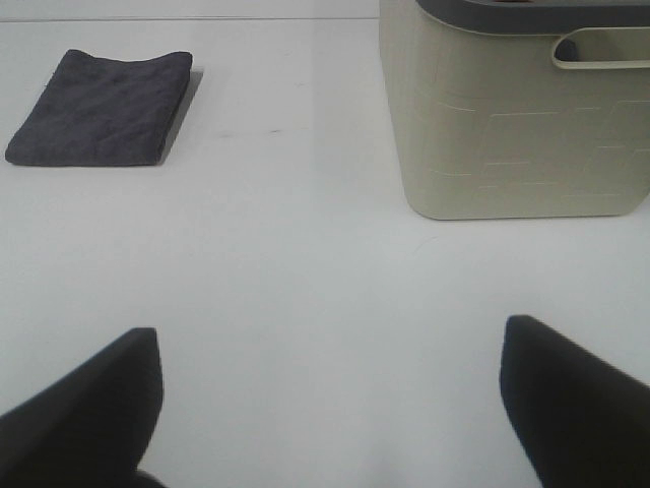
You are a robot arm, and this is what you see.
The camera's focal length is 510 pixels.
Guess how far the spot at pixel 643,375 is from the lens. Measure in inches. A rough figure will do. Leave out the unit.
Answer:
15
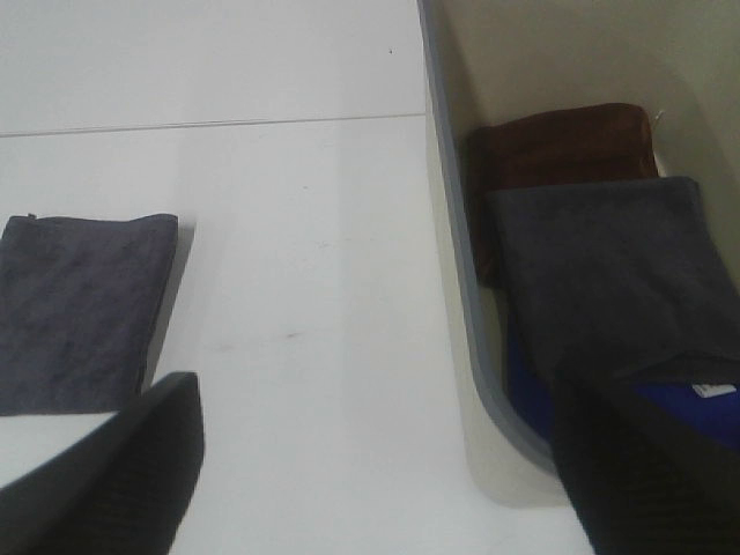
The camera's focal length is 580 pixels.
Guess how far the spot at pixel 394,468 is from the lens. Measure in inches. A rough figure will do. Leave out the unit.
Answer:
16
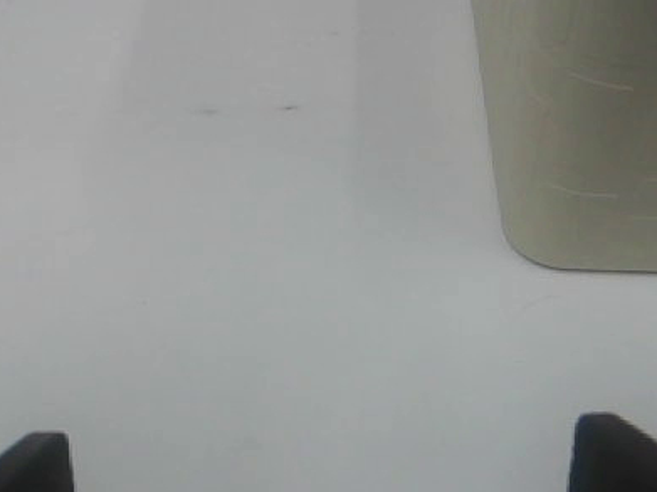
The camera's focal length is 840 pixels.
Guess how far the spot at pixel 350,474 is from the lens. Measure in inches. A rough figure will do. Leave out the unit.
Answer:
15
